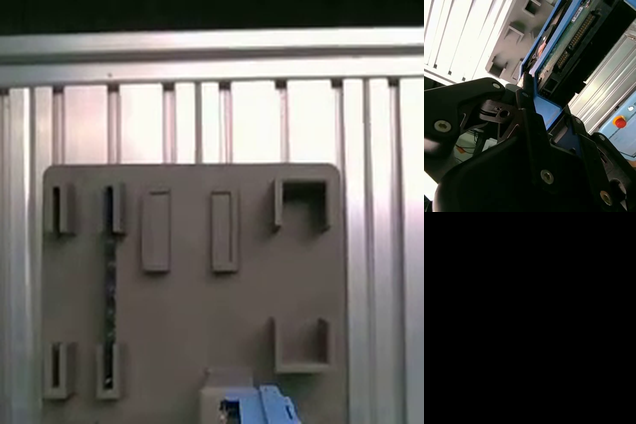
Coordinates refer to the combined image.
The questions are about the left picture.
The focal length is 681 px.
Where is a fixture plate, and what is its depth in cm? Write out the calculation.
Position in the image: (190, 320)
Opposite edges: (40, 327), (346, 325)
Size in pixels = sqrt((346 - 40)^2 + (327 - 325)^2) = 306 px
Real size: about 21.2 cm
Depth = focal length * real size / size in pixels = 681 * 21.2 / 306 = 47.2 cm
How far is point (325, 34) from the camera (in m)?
0.478
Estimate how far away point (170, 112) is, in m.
0.482
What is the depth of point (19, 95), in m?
0.481
